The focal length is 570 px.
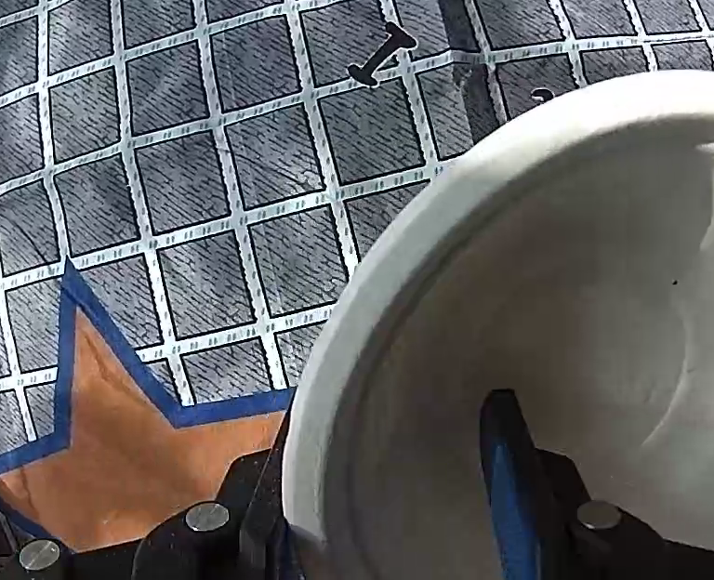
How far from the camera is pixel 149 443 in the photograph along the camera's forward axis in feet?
0.707

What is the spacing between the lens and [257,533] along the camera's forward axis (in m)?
0.076

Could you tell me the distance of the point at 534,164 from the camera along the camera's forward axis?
0.073 meters

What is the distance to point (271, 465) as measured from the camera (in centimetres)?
9.3

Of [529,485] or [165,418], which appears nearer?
[529,485]

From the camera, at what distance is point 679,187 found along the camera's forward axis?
89mm

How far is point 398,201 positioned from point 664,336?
12.0 centimetres

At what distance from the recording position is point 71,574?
67 millimetres

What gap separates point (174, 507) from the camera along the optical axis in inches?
8.47

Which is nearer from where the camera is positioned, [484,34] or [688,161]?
[688,161]

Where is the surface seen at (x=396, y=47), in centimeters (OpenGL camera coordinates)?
(1.4, 9.4, -20.8)

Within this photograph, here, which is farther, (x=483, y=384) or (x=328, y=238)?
(x=328, y=238)

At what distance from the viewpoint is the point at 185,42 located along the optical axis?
215mm

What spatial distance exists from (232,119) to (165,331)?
0.284 feet

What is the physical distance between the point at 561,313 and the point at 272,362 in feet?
0.423

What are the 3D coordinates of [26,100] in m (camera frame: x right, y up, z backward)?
(-0.148, 0.081, -0.213)

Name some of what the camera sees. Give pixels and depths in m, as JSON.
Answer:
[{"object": "white plate", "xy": [603, 300], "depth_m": 0.111}, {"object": "checked tablecloth", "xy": [231, 1], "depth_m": 0.214}]

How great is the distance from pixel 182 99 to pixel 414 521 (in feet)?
0.589
